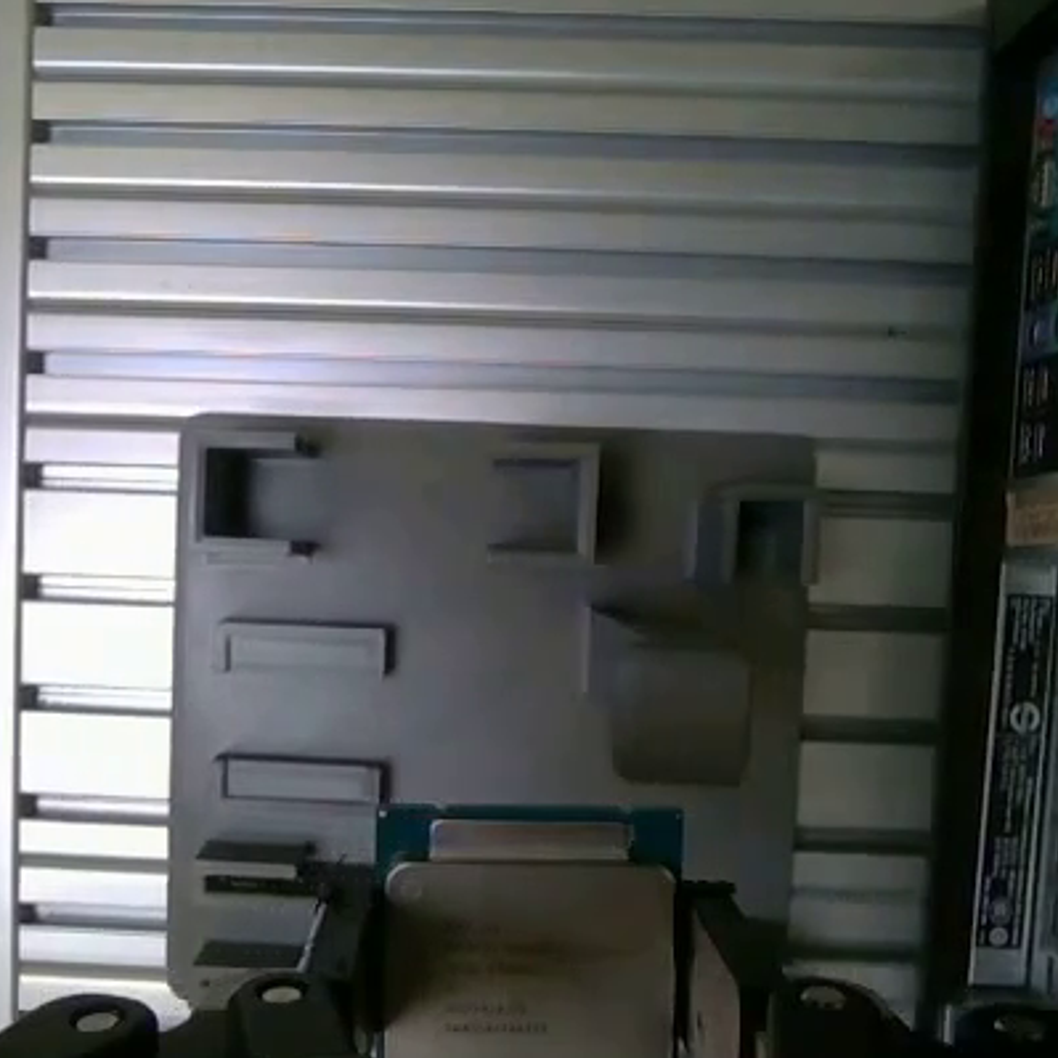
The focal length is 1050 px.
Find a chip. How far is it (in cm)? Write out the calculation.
Location: (531, 998)
Edges: (383, 992), (675, 1002)
Size in pixels = √((675 - 383)² + (1002 - 992)²) = 292 px
Real size ≈ 4.3 cm
Depth = focal length × real size / size in pixels = 1050 × 4.3 / 292 = 15.5 cm
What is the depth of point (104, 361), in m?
0.367
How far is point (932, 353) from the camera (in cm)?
35.8
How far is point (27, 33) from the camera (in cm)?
36.2
